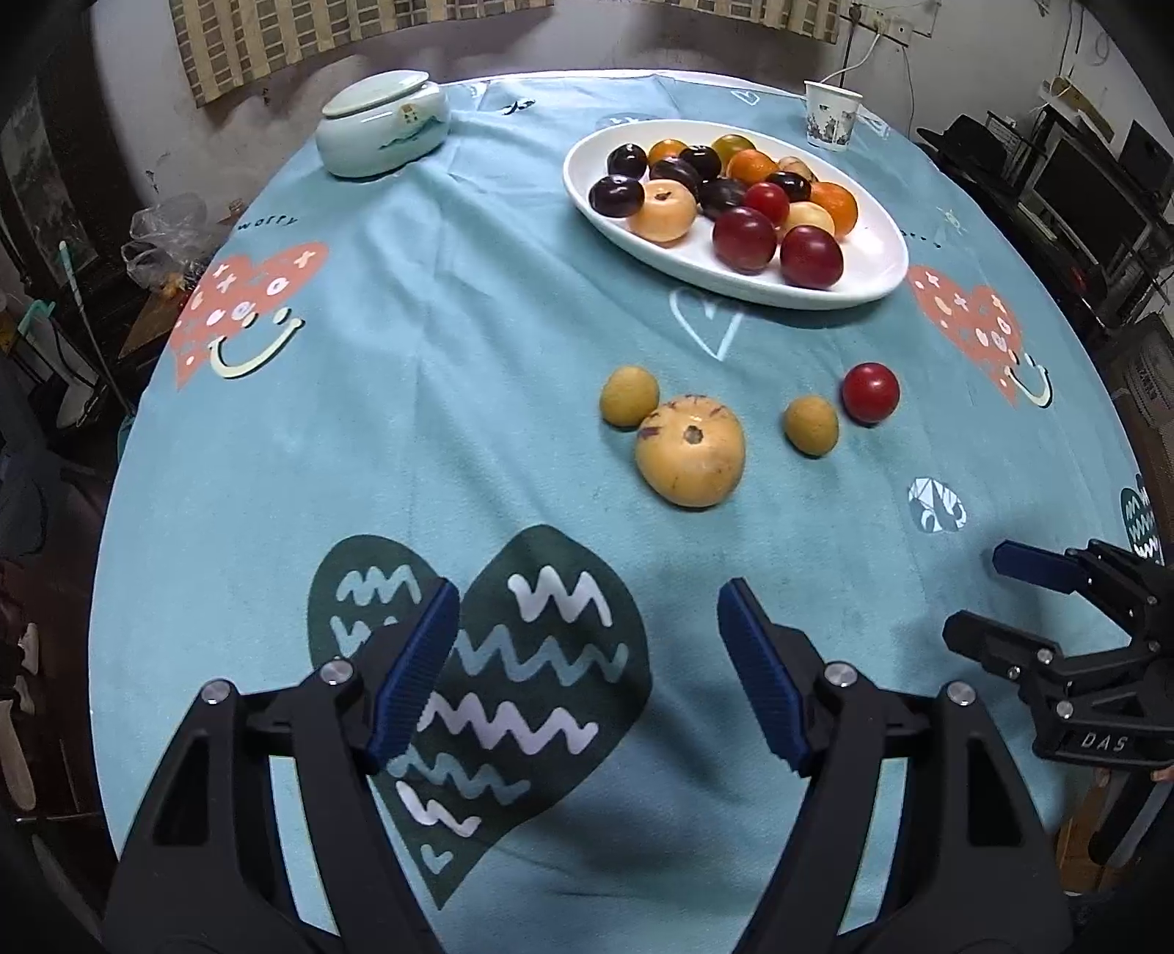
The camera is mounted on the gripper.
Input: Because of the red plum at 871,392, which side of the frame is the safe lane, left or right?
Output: left
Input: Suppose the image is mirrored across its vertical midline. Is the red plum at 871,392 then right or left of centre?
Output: left
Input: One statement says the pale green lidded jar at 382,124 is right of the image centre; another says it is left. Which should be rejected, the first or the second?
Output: the first
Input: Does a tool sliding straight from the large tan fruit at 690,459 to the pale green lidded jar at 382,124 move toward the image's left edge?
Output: yes
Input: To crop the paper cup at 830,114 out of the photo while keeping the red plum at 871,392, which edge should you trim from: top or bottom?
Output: top
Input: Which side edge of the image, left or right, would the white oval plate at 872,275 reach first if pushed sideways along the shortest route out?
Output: right
